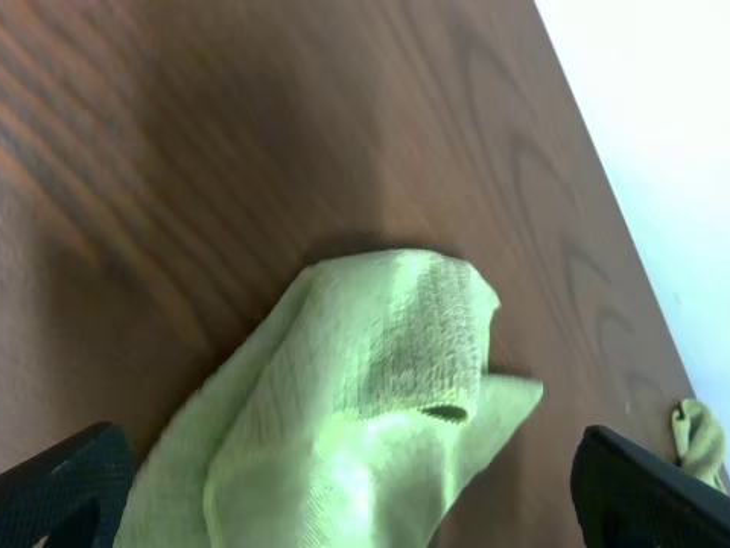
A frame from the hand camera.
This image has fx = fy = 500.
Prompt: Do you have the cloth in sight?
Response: Yes.

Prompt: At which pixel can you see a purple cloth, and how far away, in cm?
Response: Not in this picture.

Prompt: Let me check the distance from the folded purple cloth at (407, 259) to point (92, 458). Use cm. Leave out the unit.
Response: Not in this picture.

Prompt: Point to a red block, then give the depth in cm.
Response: Not in frame.

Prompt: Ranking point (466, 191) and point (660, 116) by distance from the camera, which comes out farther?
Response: point (660, 116)

